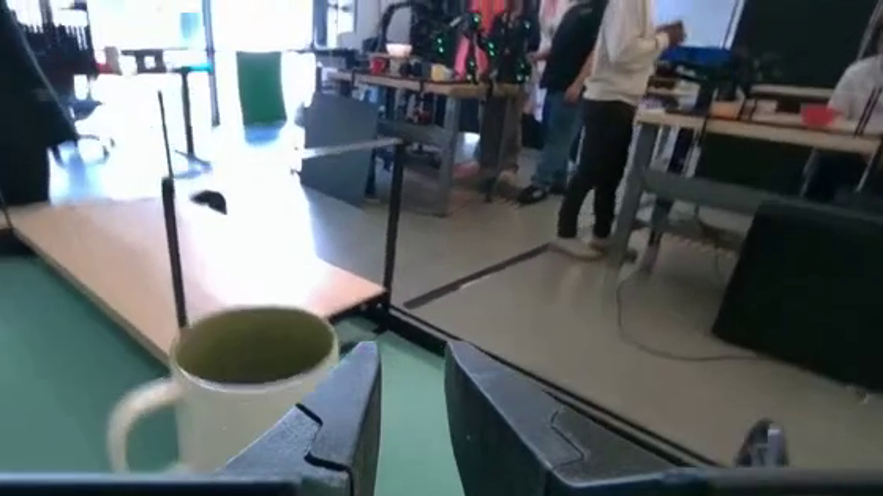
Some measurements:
**Suppose the cream mug is slid to the left in the camera's view while the gripper stays still. Relative to the gripper, is the cream mug moving away from it or toward it?**
away from it

**Could a small rightward step, from the camera's view, help line the gripper up with the cream mug?**
no

**Should a rope on the handle be pulled leftwards to centre it in the frame?**
no

